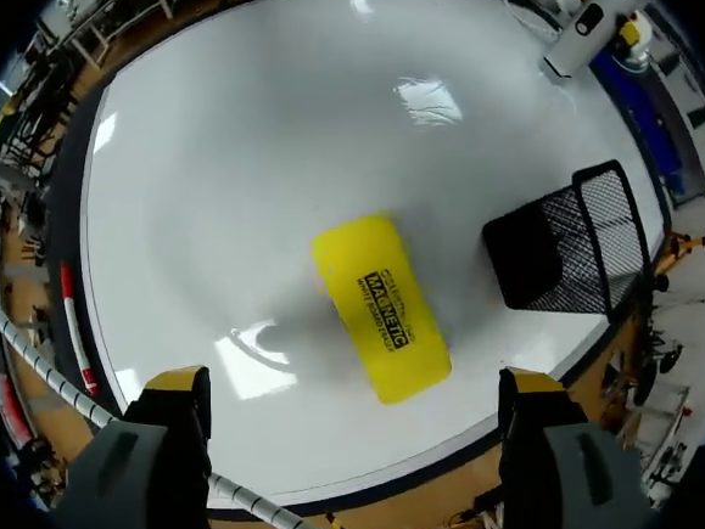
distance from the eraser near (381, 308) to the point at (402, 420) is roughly 9.3 cm
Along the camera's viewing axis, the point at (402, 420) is 15.9 cm out.
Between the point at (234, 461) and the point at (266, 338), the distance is 11.9 cm.
